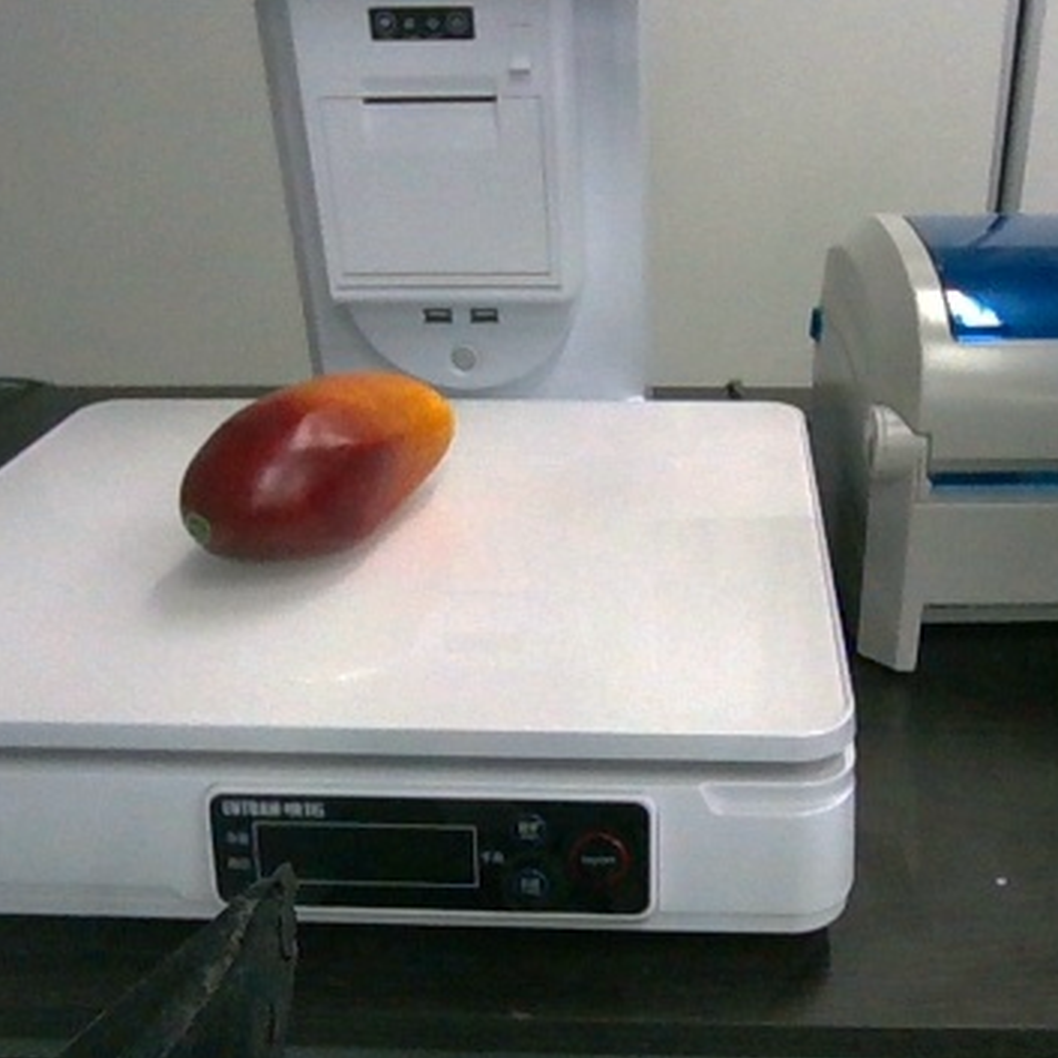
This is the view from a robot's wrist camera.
Which side, left or right, should the arm veer to avoid clipping the mango located at column 304, row 472? Right
From the camera's view, does putting your hand on the left side of the blue lid located at column 1056, row 292 and pushing move the blue lid located at column 1056, row 292 toward the mango located at column 304, row 472? No
